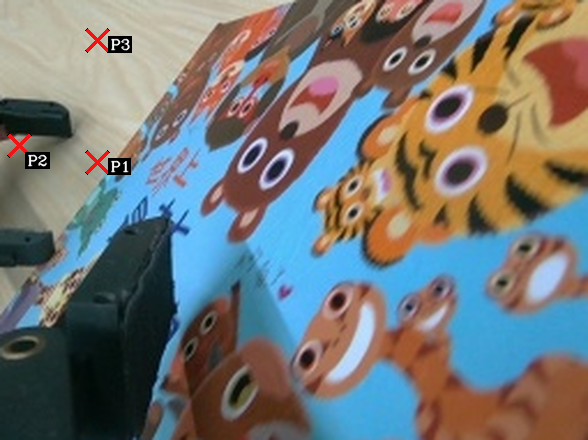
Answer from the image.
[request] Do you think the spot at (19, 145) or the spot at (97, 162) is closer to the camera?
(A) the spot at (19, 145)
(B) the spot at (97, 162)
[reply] (B) the spot at (97, 162)
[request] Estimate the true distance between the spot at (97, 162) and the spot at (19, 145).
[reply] 4in
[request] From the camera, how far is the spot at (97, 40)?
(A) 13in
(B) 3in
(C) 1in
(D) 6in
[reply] (A) 13in
